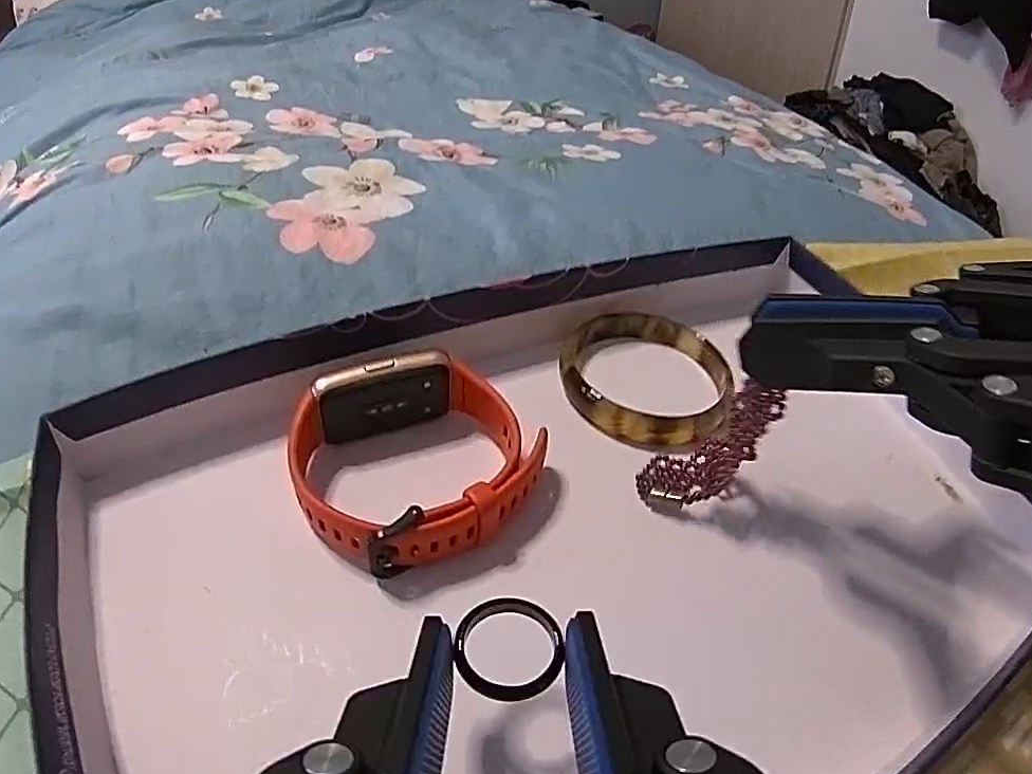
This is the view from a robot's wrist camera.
Operator: If I flick the tray at (x=829, y=620) sideways toward whichever left-or-right border of the image is farthest, does it go right or left?
Robot: left
Operator: If you stood in front of the camera looking at it, would the tray at (x=829, y=620) be on your left?
Robot: yes
